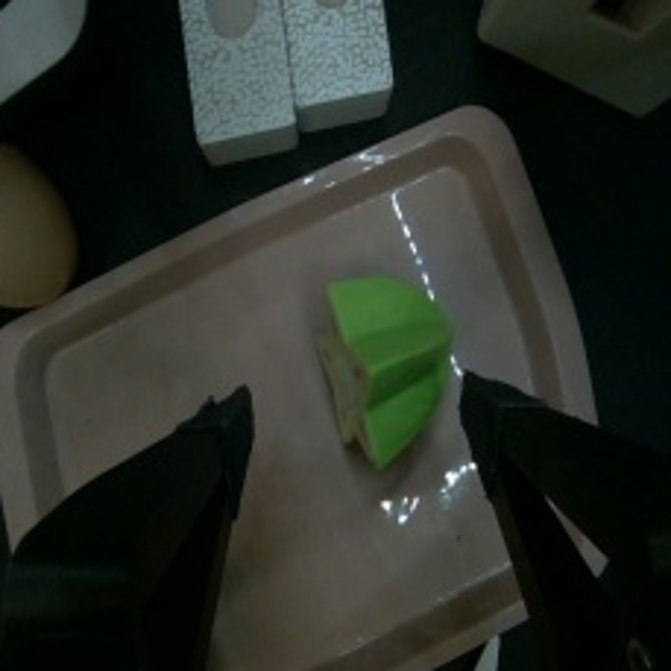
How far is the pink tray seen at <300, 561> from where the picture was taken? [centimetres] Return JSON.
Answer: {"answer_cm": 19.1}
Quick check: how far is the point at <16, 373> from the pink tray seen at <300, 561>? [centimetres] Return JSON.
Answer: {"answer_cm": 12.8}
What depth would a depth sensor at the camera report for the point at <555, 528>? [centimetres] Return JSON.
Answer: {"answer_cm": 11.4}
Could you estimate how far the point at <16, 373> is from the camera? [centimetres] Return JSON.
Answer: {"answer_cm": 18.2}
